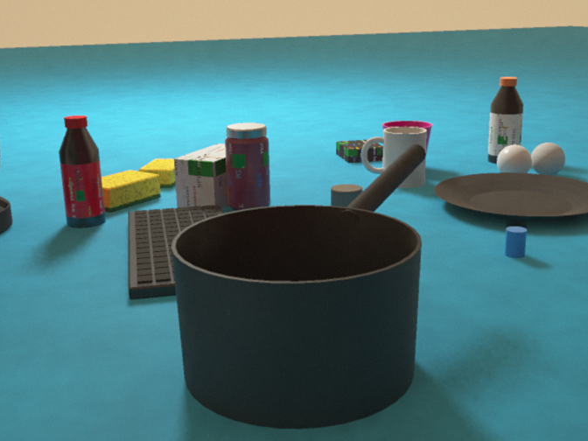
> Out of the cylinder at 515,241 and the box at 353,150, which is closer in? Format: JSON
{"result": "cylinder"}
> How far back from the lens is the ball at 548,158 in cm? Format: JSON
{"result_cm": 124.8}
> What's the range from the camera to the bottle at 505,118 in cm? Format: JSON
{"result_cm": 134.7}
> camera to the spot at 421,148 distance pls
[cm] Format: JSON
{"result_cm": 81.2}
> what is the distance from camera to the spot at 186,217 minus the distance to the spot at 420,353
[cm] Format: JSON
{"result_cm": 36.3}
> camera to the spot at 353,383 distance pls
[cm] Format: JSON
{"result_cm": 54.7}
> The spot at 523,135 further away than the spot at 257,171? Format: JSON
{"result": true}
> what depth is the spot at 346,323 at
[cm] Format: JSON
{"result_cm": 52.9}
